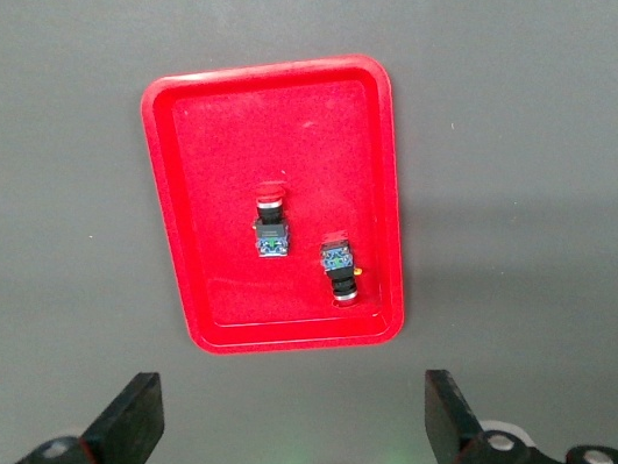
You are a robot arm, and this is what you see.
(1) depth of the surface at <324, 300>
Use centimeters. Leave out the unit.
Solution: 57.1
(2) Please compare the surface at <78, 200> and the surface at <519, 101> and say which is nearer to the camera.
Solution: surface at <519, 101>
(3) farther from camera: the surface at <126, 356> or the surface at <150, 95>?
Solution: surface at <126, 356>
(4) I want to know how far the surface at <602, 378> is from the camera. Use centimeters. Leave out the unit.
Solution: 57.4
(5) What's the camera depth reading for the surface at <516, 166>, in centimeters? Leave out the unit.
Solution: 50.0
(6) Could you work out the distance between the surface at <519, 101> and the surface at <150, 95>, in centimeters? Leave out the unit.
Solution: 39.7
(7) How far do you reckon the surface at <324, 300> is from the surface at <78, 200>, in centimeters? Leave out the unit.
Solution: 32.3
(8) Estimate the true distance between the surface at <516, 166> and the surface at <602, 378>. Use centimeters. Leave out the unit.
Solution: 31.4
